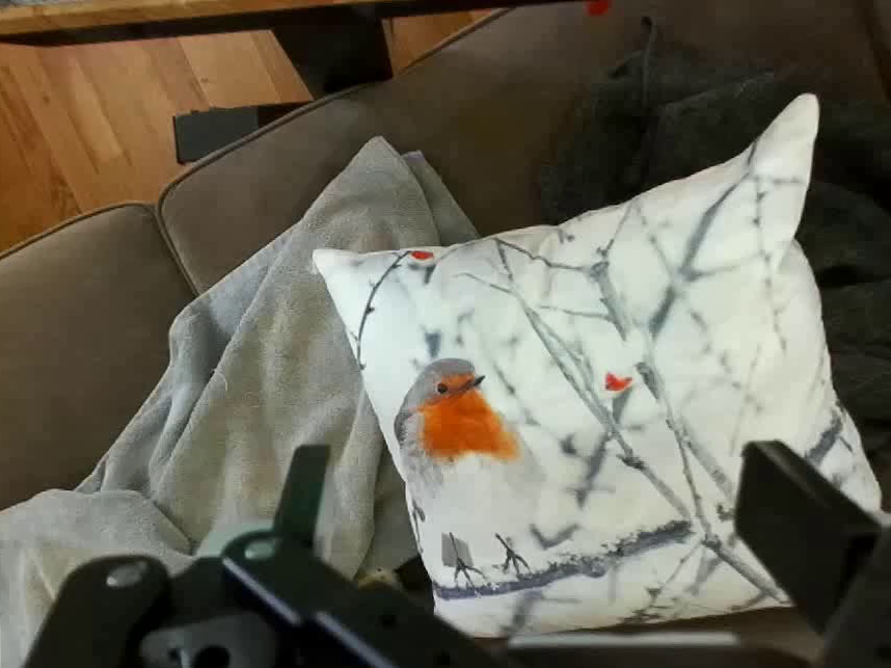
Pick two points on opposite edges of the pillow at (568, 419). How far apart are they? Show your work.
Actual size ≈ 37.3 cm
Edge pixels: (401, 473), (823, 339)
Size in pixels = √((823 − 401)² + (473 − 339)²) = 443 px
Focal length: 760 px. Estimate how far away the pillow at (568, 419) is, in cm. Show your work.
Distance = focal length × actual size ÷ size in pixels = 760 × 37.3 ÷ 443 = 64.0 cm
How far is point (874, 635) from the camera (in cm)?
8.8
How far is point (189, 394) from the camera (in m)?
0.870
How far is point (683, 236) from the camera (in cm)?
58.7
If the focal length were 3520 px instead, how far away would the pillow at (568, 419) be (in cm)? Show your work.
Distance = focal length × actual size ÷ size in pixels = 3520 × 37.3 ÷ 443 = 296.4 cm
